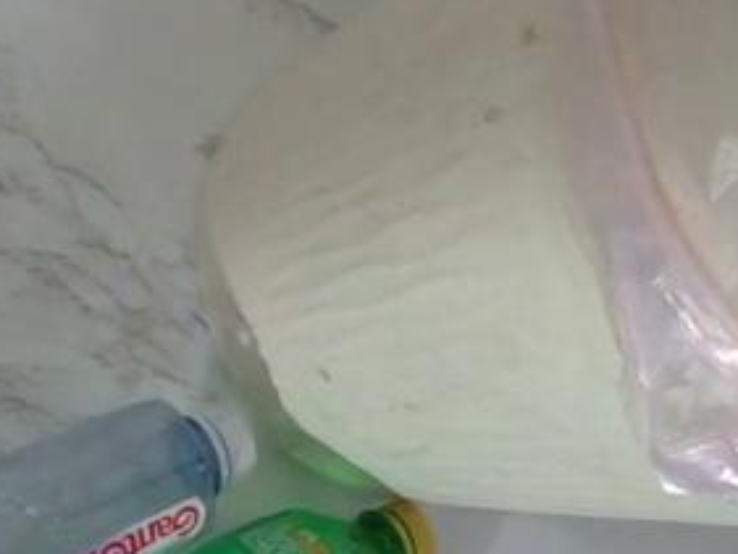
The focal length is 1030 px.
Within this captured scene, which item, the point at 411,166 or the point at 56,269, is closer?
the point at 411,166

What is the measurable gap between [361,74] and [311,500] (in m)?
0.200

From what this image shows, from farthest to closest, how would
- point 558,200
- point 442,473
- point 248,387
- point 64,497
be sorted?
point 248,387 → point 442,473 → point 64,497 → point 558,200

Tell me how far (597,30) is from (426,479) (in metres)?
0.210

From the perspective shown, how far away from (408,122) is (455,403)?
94mm

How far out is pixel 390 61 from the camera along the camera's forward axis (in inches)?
13.72

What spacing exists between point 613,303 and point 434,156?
7.9 cm

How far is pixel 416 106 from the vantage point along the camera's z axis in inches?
12.80

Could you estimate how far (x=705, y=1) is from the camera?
225 mm

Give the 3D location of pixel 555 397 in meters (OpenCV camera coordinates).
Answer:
(0.054, 0.034, 0.312)

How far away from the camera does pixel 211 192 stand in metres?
0.449

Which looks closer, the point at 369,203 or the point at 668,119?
the point at 668,119

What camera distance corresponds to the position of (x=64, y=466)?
0.350m

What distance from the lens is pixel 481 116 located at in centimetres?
29.6

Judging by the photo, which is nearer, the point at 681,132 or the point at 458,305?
the point at 681,132

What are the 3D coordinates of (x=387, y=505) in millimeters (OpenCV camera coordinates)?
(7, 95, 453)

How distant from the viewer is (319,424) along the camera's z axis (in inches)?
16.62

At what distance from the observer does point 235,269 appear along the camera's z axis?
42.3 centimetres

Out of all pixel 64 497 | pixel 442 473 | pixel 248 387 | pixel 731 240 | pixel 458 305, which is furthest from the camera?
pixel 248 387

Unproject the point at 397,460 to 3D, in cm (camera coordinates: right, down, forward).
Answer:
(1.0, 6.9, 40.6)

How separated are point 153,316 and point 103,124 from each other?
3.36 inches

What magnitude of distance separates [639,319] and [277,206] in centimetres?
17.4

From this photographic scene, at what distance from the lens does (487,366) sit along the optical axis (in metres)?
0.326
